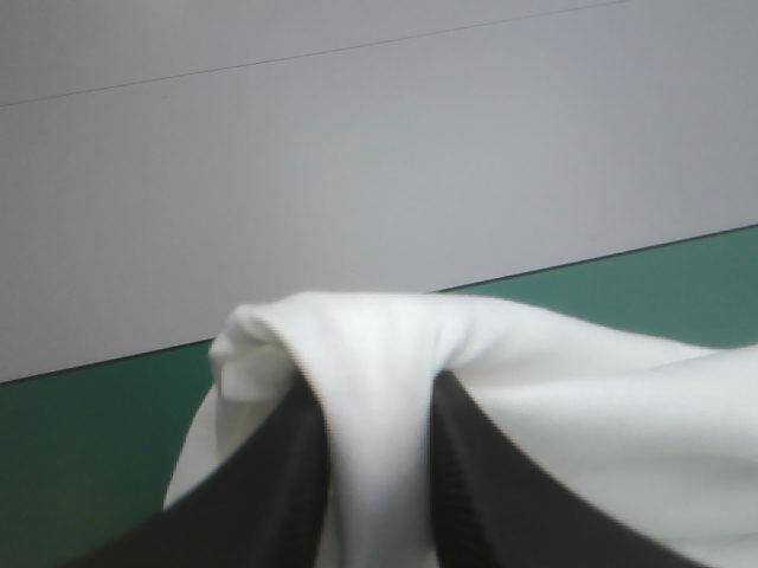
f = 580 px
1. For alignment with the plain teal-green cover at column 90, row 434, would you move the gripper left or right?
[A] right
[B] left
B
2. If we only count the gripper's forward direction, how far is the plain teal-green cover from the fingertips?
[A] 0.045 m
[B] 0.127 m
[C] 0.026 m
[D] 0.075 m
B
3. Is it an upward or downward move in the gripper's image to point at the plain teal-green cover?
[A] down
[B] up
A
